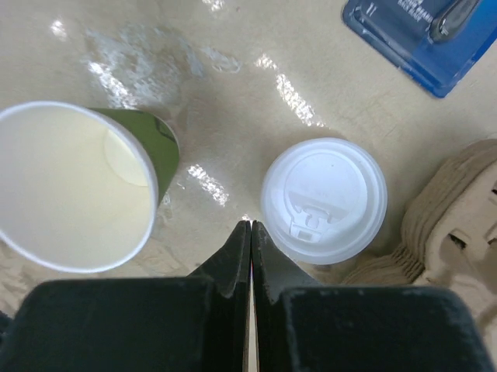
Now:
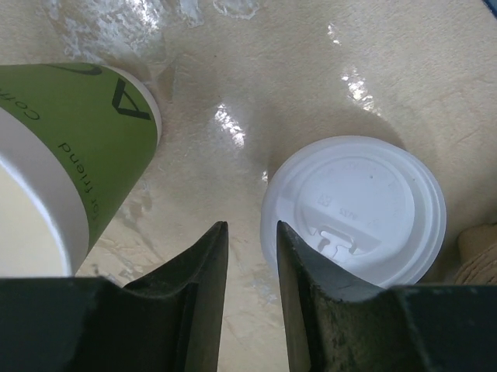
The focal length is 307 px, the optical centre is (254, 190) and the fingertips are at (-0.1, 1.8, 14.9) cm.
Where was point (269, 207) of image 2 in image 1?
[264, 200]
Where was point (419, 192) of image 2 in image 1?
[367, 173]
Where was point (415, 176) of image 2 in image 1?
[361, 161]
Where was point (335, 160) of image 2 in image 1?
[305, 157]
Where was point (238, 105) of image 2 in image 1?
[233, 130]
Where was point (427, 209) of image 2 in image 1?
[374, 185]
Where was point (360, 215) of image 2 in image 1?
[331, 194]
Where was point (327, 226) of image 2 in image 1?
[308, 205]
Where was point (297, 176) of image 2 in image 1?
[281, 172]
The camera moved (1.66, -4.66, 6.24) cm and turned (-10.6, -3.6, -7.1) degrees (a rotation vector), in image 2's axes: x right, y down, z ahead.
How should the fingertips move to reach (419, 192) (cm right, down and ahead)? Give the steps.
In image 1: (367, 173)
Lens distortion: small
Corrected for the turn = (367, 173) rotated by (10.6, 3.6, 7.1) degrees = (397, 130)
Shift in y = 130 - 192 = -62 px
Pixels from centre = 130 - 190 = -60 px
Depth = (focal length * move down - pixels from centre * move ahead) / shift = (307 * (-4.66) - (-60) * 6.24) / (-62) = (-1430.62 - (-374.4)) / (-62) = -1056.22 / (-62) = 17.0 cm
Right of the camera = (x - centre x) * depth / focal length = (419 - 254) * 17.0 / 307 = 9.1 cm
Down from the camera = (y - centre y) * depth / focal length = (192 - 190) * 17.0 / 307 = 0.1 cm
From the fingertips = (right, down, depth) - fingertips = (9.1, 0.1, 17.0) - (-0.1, 1.8, 14.9) = (9.2, -1.7, 2.1) cm
Between the fingers? no
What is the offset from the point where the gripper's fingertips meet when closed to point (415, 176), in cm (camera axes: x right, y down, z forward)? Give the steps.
In image 1: (361, 161)
Lens distortion: small
Corrected for the turn = (361, 161) rotated by (10.6, 3.6, 7.1) degrees = (394, 116)
Shift in y = 116 - 176 = -60 px
Pixels from centre = 116 - 190 = -74 px
Depth = (focal length * move down - pixels from centre * move ahead) / shift = (307 * (-4.66) - (-74) * 6.24) / (-60) = (-1430.62 - (-461.76)) / (-60) = -968.86 / (-60) = 16.1 cm
Right of the camera = (x - centre x) * depth / focal length = (415 - 254) * 16.1 / 307 = 8.4 cm
Down from the camera = (y - centre y) * depth / focal length = (176 - 190) * 16.1 / 307 = -0.7 cm
From the fingertips = (right, down, depth) - fingertips = (8.4, -0.7, 16.1) - (-0.1, 1.8, 14.9) = (8.5, -2.5, 1.2) cm
Between the fingers? no
